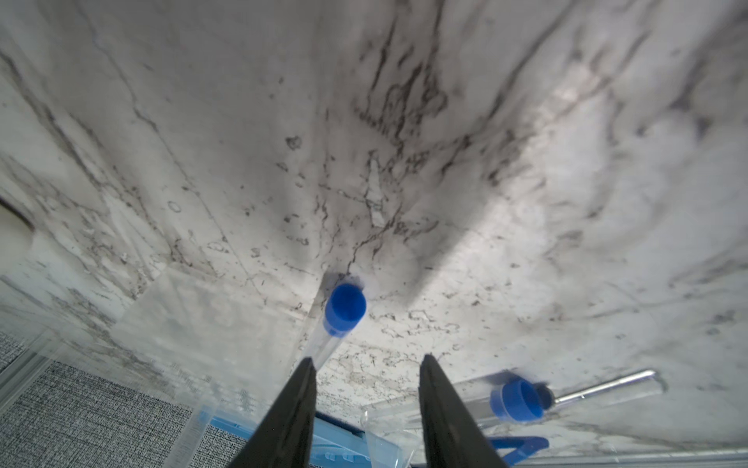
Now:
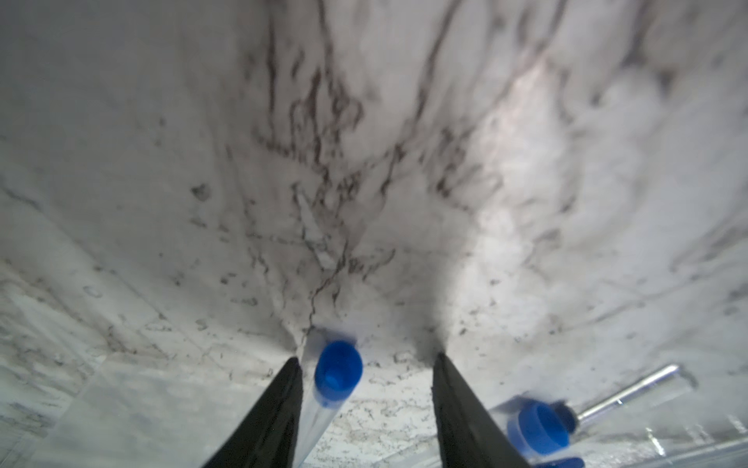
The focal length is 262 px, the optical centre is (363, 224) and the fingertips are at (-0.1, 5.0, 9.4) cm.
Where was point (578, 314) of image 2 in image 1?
[579, 307]
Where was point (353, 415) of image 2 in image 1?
[358, 358]
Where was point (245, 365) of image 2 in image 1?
[280, 295]
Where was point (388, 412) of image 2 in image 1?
[389, 361]
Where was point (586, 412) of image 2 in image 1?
[563, 397]
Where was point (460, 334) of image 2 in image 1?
[472, 305]
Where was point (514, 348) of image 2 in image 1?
[515, 327]
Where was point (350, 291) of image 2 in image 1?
[390, 249]
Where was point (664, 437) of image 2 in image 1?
[627, 435]
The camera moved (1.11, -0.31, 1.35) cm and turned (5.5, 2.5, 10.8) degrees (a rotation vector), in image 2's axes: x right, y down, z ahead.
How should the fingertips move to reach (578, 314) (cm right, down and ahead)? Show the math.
In image 1: (579, 307)
Lens distortion: small
Without the rotation = (579, 307) rotated by (-5.5, -2.5, -10.8) degrees = (580, 291)
Disparity in y = 291 - 314 = -23 px
Pixels from centre = 291 - 224 = 67 px
Depth = (focal length * move down - pixels from centre * move ahead) / disparity = (262 * (-0.31) - 67 * 1.35) / (-23) = (-81.22 - 90.45) / (-23) = -171.67 / (-23) = 7.5 cm
Right of the camera ~ 6.2 cm
Down from the camera ~ 2.4 cm
From the fingertips = (right, down, depth) - fingertips = (6.2, 2.4, 7.5) - (-0.1, 5.0, 9.4) = (6.3, -2.6, -1.9) cm
Between the fingers? no
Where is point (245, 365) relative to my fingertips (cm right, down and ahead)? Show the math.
In image 1: (280, 295)
Lens distortion: small
Without the rotation = (280, 295) rotated by (-5.5, -2.5, -10.8) degrees = (282, 340)
Disparity in x = 282 - 245 = 37 px
Pixels from centre = 282 - 363 = -81 px
Depth = (focal length * move right - pixels from centre * move ahead) / disparity = (262 * 1.11 - (-81) * 1.35) / 37 = (290.82 - (-109.35)) / 37 = 400.17 / 37 = 10.8 cm
Right of the camera ~ -4.8 cm
Down from the camera ~ 5.4 cm
From the fingertips = (right, down, depth) - fingertips = (-4.8, 5.4, 10.8) - (-0.1, 5.0, 9.4) = (-4.7, 0.4, 1.4) cm
Between the fingers? maybe
